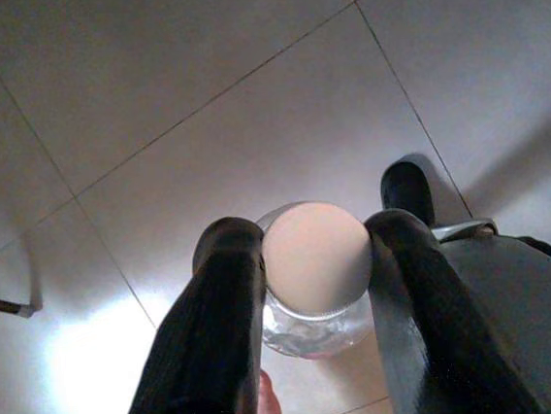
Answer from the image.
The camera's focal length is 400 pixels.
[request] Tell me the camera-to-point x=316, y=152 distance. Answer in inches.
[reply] 23.7 in
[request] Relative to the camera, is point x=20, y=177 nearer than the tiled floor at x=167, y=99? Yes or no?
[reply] No
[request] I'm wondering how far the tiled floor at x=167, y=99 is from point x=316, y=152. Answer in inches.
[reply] 10.0 in
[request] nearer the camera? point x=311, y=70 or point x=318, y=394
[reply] Point x=311, y=70
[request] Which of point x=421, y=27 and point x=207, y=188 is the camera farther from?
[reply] Point x=207, y=188
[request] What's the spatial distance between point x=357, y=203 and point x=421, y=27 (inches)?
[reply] 10.3 in
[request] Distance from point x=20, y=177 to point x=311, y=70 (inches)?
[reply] 22.3 in
